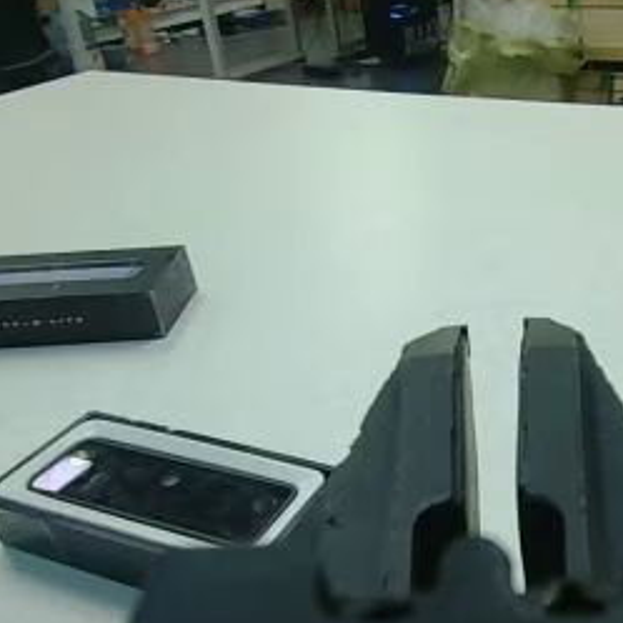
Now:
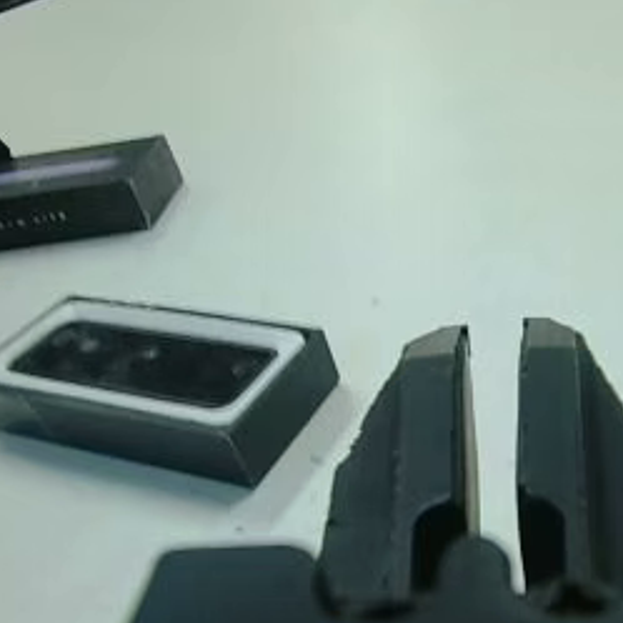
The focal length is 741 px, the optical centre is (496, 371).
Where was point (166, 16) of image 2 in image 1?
[180, 113]
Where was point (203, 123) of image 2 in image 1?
[217, 230]
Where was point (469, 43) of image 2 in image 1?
[472, 172]
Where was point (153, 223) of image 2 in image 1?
[167, 331]
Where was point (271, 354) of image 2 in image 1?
[292, 491]
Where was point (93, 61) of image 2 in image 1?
[108, 152]
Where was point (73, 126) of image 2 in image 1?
[87, 220]
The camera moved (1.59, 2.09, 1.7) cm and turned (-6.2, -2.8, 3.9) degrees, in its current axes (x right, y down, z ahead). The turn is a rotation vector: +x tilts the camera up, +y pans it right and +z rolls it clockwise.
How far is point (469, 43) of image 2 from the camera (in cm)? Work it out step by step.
Match in image 1: (472, 172)
Lens distortion: small
With the camera's turn undone = (472, 172) rotated by (6.2, 2.8, -3.9) degrees = (491, 84)
Parallax in y = 84 - 43 = 41 px
Pixels from centre = 84 - 371 = -287 px
Depth = (focal length * move down - pixels from centre * move ahead) / parallax = (741 * 2.09 - (-287) * 1.7) / 41 = (1548.69 - (-487.9)) / 41 = 2036.59 / 41 = 49.7 cm
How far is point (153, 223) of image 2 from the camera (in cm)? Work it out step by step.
Match in image 1: (167, 331)
Lens distortion: small
With the camera's turn undone = (167, 331) rotated by (6.2, 2.8, -3.9) degrees = (202, 273)
Parallax in y = 273 - 223 = 50 px
Pixels from centre = 273 - 371 = -98 px
Depth = (focal length * move down - pixels from centre * move ahead) / parallax = (741 * 2.09 - (-98) * 1.7) / 50 = (1548.69 - (-166.6)) / 50 = 1715.29 / 50 = 34.3 cm
